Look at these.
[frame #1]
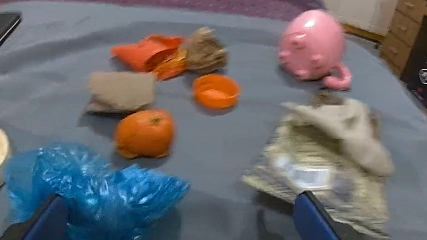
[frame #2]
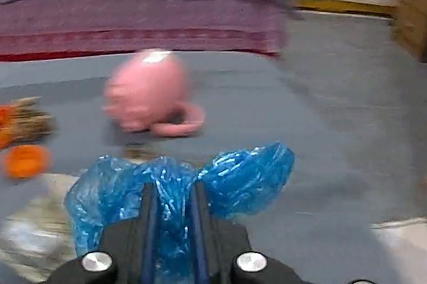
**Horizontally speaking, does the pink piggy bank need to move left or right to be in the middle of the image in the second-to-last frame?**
left

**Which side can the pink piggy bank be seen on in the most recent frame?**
left

